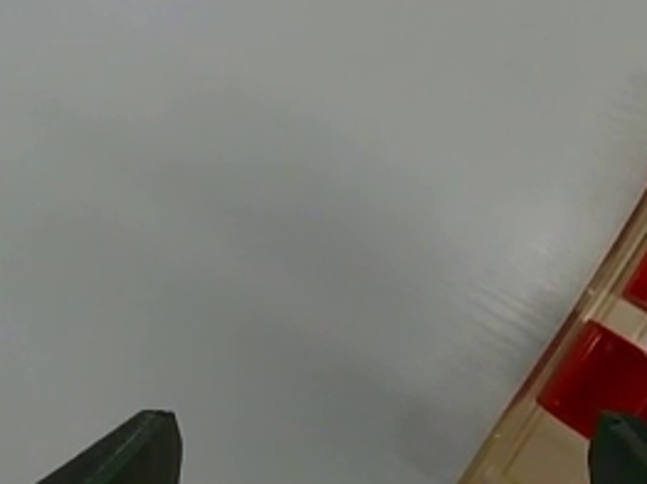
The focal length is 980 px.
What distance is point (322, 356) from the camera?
36.0cm

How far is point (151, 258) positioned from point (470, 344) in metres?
0.127

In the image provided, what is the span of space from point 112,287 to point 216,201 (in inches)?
2.09

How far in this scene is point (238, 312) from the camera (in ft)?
1.215

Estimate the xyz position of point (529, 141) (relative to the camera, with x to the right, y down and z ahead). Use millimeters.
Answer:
(75, -36, 350)

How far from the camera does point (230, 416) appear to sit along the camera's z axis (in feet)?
1.204

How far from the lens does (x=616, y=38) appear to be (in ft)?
1.136

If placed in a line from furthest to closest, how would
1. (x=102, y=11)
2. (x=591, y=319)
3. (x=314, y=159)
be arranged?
(x=102, y=11)
(x=314, y=159)
(x=591, y=319)

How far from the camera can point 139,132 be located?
0.388 meters

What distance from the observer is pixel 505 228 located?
0.349 metres

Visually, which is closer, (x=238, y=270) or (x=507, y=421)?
(x=507, y=421)

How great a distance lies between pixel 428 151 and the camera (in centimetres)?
35.9

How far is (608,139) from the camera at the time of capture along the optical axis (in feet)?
1.125

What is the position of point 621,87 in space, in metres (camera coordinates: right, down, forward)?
(0.107, -0.055, 0.344)

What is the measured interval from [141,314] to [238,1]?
126mm

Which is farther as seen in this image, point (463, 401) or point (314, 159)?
point (314, 159)

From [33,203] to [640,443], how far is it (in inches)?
12.53

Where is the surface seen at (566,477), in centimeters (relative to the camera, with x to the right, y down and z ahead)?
(8.5, 8.2, 32.9)

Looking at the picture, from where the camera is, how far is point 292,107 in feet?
1.225

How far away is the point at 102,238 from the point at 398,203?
0.118 meters

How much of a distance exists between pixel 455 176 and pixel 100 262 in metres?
0.142

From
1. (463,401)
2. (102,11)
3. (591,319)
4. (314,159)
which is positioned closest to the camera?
(591,319)

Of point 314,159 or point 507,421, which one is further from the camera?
point 314,159
